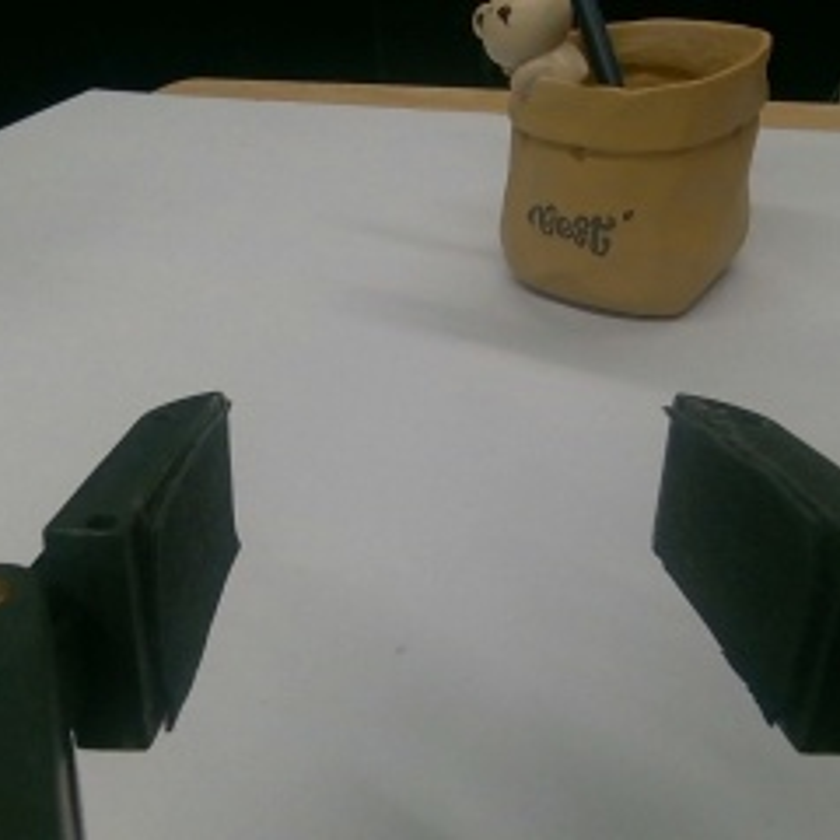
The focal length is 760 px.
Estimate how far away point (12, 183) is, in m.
0.485
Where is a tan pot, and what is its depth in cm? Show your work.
Position in the image: (631, 155)
Opposite edges: (511, 153), (748, 175)
Apparent size = √((748 - 511)² + (175 - 153)²) = 238 px
Actual size ≈ 7.3 cm
Depth = focal length · actual size / apparent size = 760 · 7.3 / 238 = 23.3 cm
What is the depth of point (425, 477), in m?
0.217
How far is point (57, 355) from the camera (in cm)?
30.7
